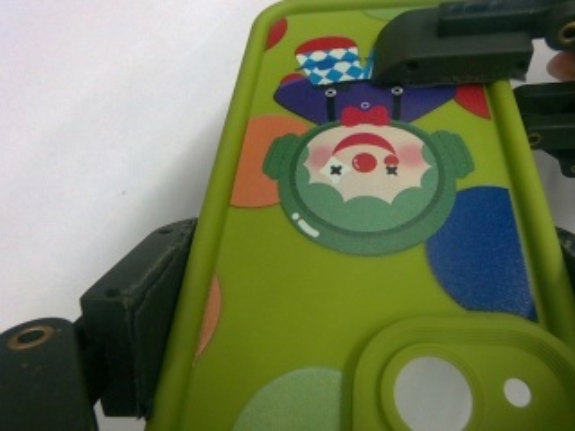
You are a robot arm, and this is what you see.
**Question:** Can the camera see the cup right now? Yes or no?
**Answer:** No

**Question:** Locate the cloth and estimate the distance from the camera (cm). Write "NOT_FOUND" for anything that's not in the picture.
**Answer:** NOT_FOUND

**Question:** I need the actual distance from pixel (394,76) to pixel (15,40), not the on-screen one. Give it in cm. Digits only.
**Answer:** 22.8

